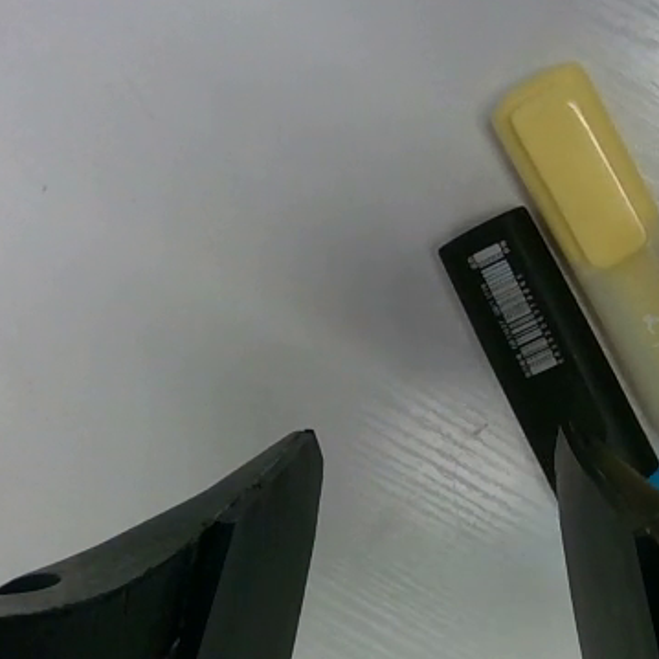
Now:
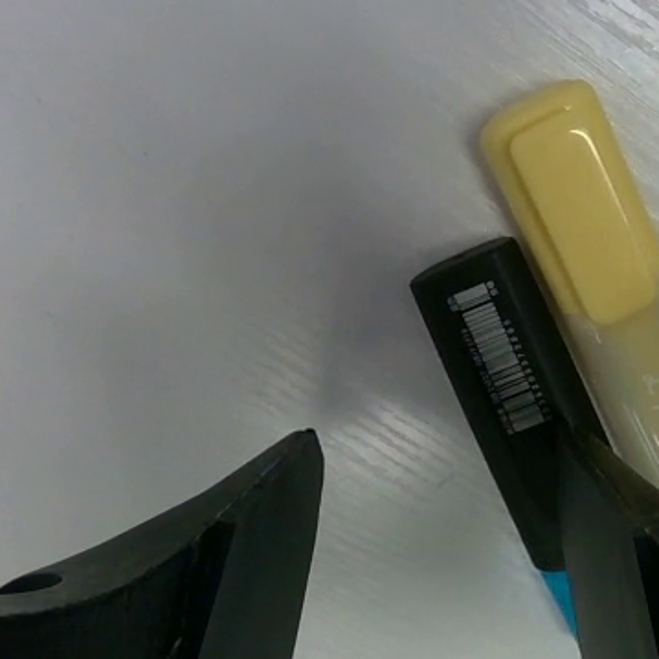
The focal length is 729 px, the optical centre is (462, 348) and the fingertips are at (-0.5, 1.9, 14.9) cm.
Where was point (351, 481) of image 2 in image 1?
[399, 432]
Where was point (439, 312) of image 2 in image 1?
[462, 272]
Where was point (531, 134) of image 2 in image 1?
[528, 108]
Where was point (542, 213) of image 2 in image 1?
[544, 177]
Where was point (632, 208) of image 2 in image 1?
[621, 166]
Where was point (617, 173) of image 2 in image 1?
[606, 138]
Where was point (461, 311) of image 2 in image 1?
[480, 268]
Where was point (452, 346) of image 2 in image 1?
[475, 301]
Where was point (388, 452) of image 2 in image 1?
[428, 403]
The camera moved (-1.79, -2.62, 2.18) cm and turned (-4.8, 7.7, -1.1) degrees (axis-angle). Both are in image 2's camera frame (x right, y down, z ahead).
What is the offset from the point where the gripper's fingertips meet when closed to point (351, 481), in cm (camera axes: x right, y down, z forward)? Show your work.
Match in image 1: (399, 432)
Lens distortion: small
With the camera's turn undone = (399, 432) rotated by (4.8, -7.7, 1.1) degrees = (298, 369)
Parallax in y = 369 - 481 = -112 px
Pixels from centre = 369 - 348 = 21 px
Depth = (focal length * move down - pixels from centre * move ahead) / parallax = (729 * (-2.62) - 21 * 2.18) / (-112) = (-1909.98 - 45.78) / (-112) = -1955.76 / (-112) = 17.5 cm
Right of the camera = (x - centre x) * depth / focal length = (351 - 462) * 17.5 / 729 = -2.7 cm
Down from the camera = (y - centre y) * depth / focal length = (481 - 348) * 17.5 / 729 = 3.2 cm
From the fingertips = (right, down, depth) - fingertips = (-2.7, 3.2, 17.5) - (-0.5, 1.9, 14.9) = (-2.2, 1.3, 2.6) cm
Is that point where the fingertips would close? no
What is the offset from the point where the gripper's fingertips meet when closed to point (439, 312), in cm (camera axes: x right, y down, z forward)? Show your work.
Match in image 1: (462, 272)
Lens distortion: small
With the camera's turn undone = (462, 272) rotated by (4.8, -7.7, 1.1) degrees = (365, 208)
Parallax in y = 208 - 312 = -104 px
Pixels from centre = 208 - 348 = -140 px
Depth = (focal length * move down - pixels from centre * move ahead) / parallax = (729 * (-2.62) - (-140) * 2.18) / (-104) = (-1909.98 - (-305.2)) / (-104) = -1604.78 / (-104) = 15.4 cm
Right of the camera = (x - centre x) * depth / focal length = (439 - 462) * 15.4 / 729 = -0.5 cm
Down from the camera = (y - centre y) * depth / focal length = (312 - 348) * 15.4 / 729 = -0.8 cm
From the fingertips = (right, down, depth) - fingertips = (-0.5, -0.8, 15.4) - (-0.5, 1.9, 14.9) = (0.0, -2.7, 0.5) cm
Is that point where the fingertips would close? no
